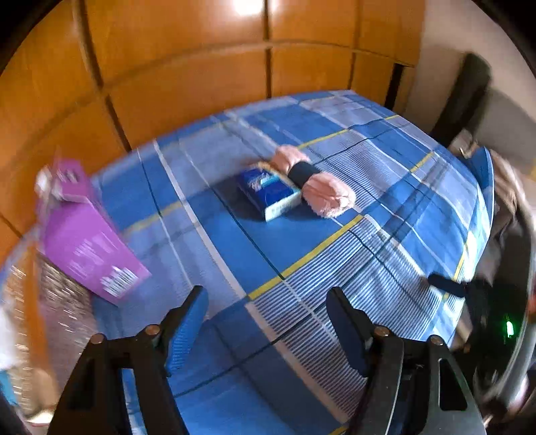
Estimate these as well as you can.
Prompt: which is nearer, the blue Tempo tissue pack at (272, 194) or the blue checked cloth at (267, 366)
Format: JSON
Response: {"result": "blue checked cloth"}

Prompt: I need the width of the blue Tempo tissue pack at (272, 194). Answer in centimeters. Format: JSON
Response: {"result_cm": 5.2}

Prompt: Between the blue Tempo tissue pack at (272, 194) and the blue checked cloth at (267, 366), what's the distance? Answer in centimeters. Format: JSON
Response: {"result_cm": 17.8}

